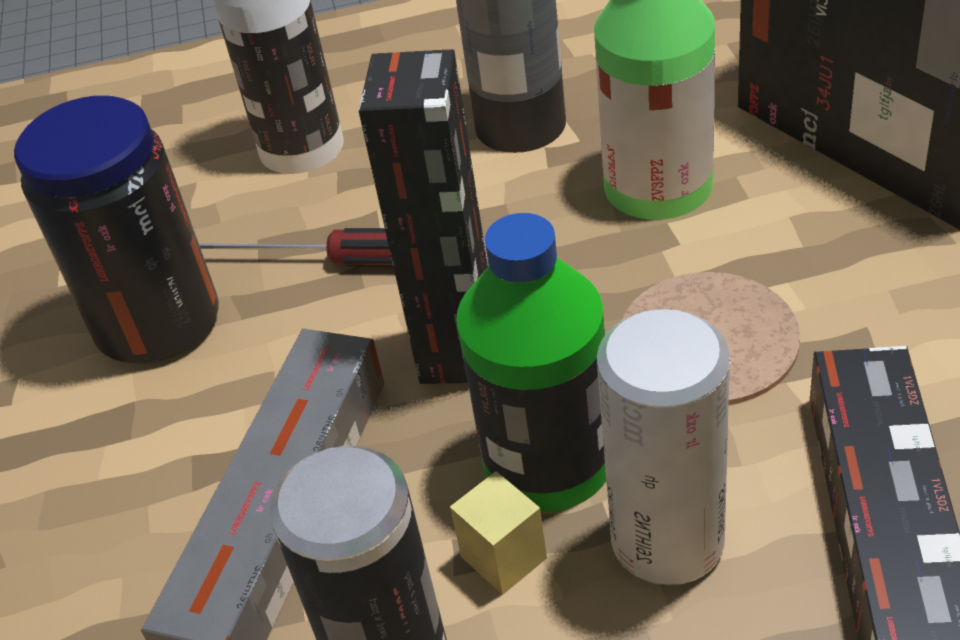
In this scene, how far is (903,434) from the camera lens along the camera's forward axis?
23.85 inches

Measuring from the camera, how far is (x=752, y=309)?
71.8 cm

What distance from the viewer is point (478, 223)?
0.674m

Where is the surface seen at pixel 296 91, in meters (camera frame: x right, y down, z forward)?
(-0.113, -0.141, 0.813)

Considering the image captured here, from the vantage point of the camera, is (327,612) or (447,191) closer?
(327,612)

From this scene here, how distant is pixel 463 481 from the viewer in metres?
0.664

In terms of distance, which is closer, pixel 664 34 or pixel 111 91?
pixel 664 34

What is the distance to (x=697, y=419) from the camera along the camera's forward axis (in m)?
0.523

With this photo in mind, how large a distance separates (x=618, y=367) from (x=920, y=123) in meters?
0.304

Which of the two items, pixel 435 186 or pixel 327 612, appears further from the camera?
pixel 435 186

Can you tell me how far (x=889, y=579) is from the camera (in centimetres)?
55.4

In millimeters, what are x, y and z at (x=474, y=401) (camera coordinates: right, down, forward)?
(-3, 38, 615)

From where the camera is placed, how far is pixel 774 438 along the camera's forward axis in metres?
0.660

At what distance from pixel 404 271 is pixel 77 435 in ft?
0.692

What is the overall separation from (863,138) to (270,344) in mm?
364

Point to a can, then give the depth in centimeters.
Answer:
(665, 443), 53.0 centimeters

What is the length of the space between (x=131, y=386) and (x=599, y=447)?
0.275m

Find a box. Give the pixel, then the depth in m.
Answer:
(425,198), 0.617 m

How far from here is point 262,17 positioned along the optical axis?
77.3cm
